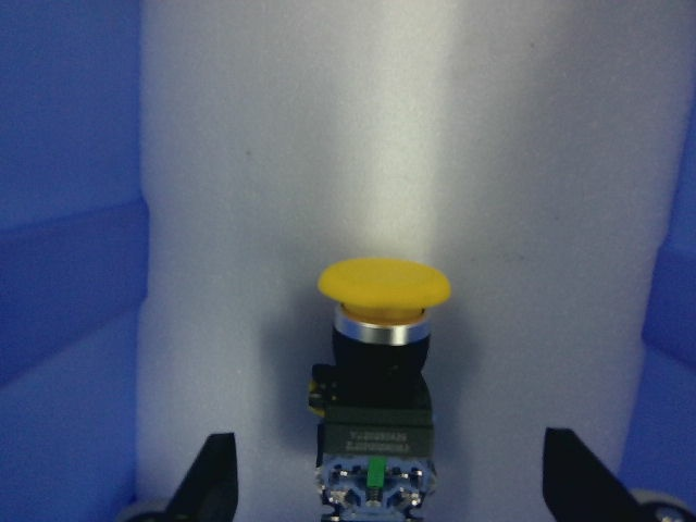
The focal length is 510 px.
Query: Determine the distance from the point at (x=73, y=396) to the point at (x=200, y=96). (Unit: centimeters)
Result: 9.5 cm
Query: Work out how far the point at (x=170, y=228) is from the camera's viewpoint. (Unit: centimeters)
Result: 16.7 cm
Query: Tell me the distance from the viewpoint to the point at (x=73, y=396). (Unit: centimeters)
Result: 13.3 cm
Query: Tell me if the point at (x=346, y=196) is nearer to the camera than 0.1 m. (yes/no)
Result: no
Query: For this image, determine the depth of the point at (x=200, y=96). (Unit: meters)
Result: 0.159 m
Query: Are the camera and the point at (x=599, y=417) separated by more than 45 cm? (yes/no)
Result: no
